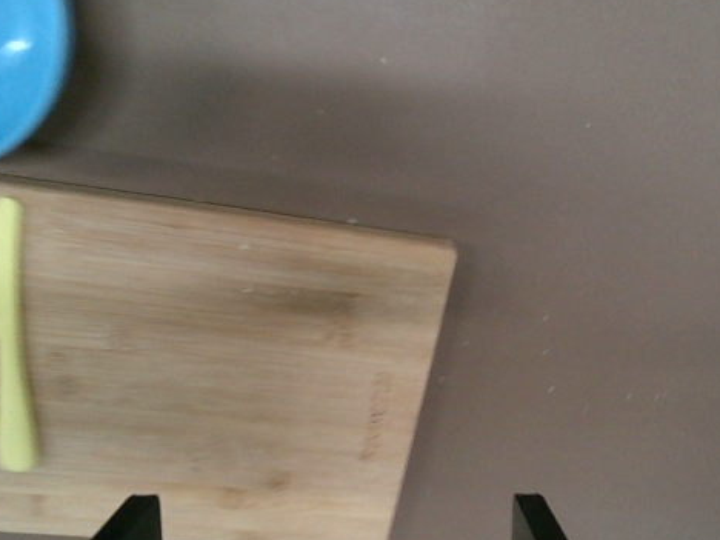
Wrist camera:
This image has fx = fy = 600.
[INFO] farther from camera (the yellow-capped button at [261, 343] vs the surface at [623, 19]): no yellow-capped button in view
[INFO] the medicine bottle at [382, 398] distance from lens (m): medicine bottle not found
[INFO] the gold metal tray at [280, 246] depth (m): not in the image
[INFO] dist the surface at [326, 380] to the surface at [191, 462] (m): 0.104
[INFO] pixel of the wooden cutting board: [188, 385]
